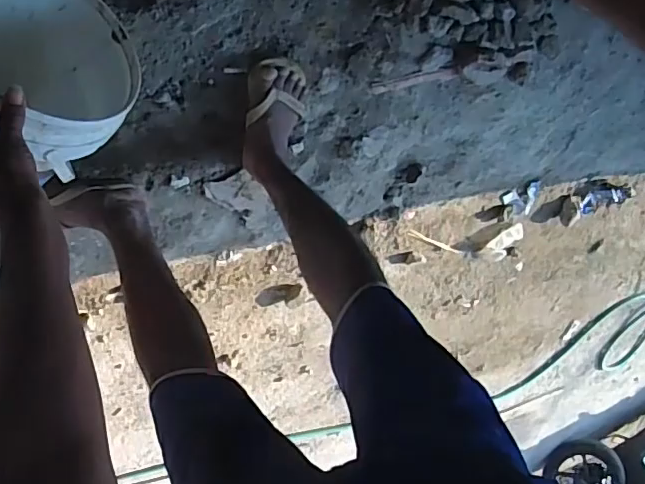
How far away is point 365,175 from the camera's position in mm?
1265

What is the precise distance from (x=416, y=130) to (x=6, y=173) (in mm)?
903

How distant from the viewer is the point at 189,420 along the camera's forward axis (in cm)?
69.4

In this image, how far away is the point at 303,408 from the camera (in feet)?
6.362

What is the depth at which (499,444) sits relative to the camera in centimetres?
63.3

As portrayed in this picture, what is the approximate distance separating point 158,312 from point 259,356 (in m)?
0.854

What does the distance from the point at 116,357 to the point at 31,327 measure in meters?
1.255

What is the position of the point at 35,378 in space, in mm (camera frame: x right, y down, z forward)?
(-174, 82, 341)

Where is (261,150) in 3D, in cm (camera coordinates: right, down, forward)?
(-9.7, -15.2, 101.7)

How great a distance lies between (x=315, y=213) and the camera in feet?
3.086

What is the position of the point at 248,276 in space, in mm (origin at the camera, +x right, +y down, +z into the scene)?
(-181, 85, 1489)

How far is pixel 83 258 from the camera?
115.8cm

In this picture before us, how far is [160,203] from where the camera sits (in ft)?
3.651

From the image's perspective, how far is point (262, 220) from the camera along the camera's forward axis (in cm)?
125.6

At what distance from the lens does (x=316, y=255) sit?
3.028 ft
